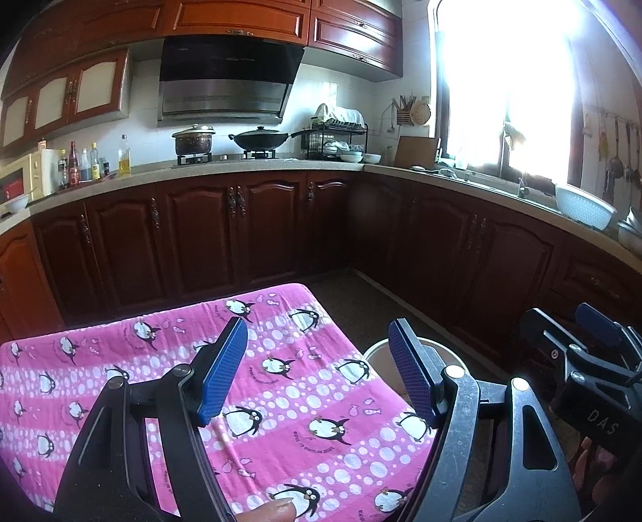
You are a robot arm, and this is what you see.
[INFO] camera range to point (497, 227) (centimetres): 83
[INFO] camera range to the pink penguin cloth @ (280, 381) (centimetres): 36
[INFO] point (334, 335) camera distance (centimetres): 45
